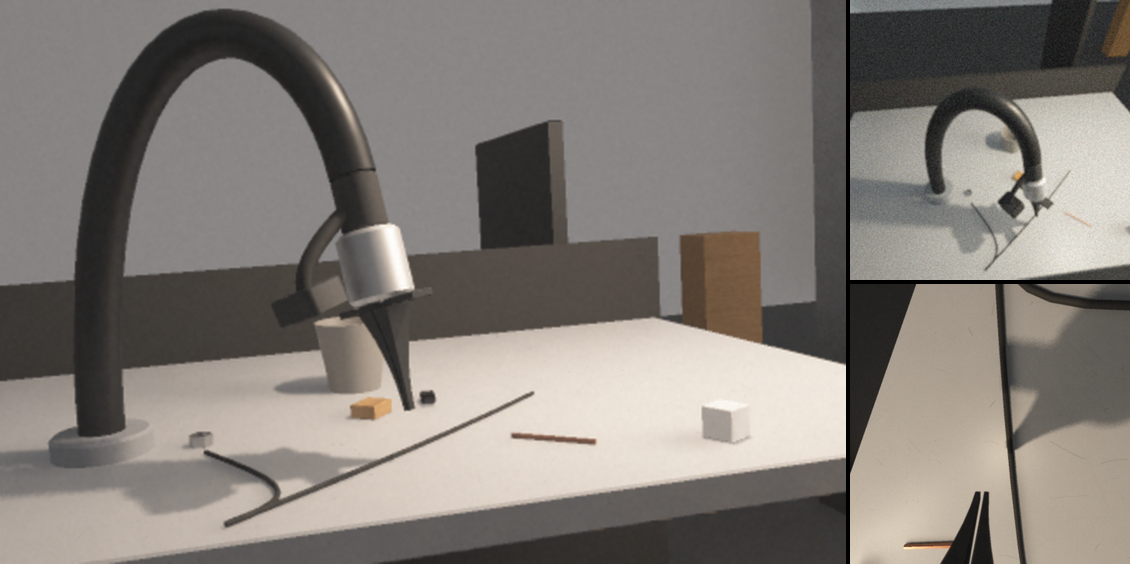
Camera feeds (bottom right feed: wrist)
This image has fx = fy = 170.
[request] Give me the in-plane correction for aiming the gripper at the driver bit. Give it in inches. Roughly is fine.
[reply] left by 3 inches, then down by 4 inches
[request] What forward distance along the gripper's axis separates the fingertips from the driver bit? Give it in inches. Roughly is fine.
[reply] 2 inches
